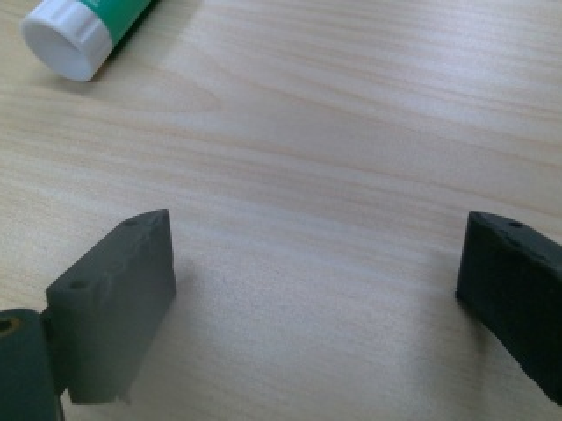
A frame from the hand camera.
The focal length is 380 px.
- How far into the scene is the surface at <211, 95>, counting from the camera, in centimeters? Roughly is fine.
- 14 centimeters.
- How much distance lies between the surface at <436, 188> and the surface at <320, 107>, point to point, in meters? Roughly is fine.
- 0.05 meters.
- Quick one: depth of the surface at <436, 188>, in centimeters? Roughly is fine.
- 12 centimeters.
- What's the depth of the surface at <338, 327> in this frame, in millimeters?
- 99 millimeters.
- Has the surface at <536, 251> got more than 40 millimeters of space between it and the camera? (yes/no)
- Yes.
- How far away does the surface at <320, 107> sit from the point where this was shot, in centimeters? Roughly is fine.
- 14 centimeters.
